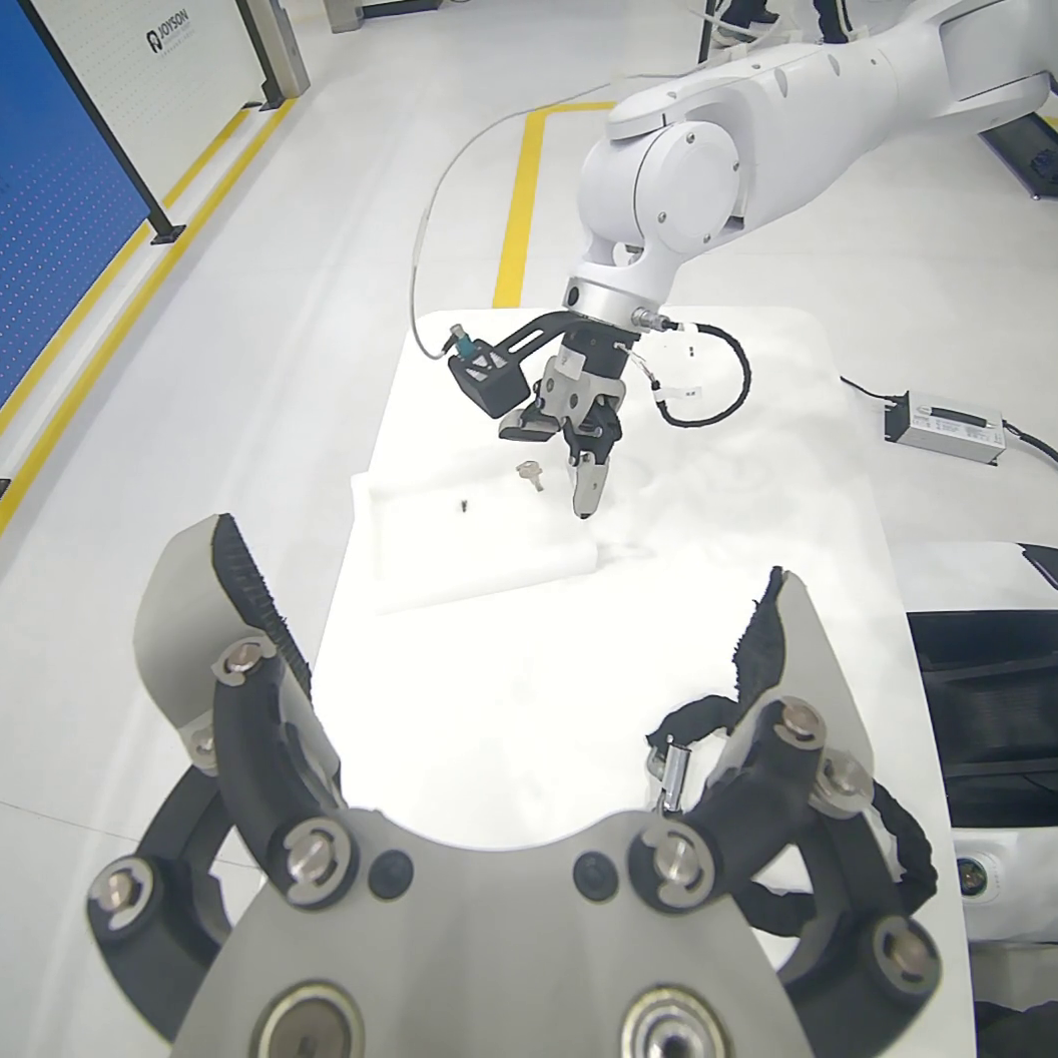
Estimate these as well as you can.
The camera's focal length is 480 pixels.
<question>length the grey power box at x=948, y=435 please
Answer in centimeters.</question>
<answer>about 29.7 centimeters</answer>
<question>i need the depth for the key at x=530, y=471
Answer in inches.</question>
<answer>about 22.3 inches</answer>
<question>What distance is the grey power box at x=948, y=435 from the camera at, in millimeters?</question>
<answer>about 1187 millimeters</answer>
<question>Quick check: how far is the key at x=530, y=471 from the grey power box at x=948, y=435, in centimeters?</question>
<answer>about 130.4 centimeters</answer>
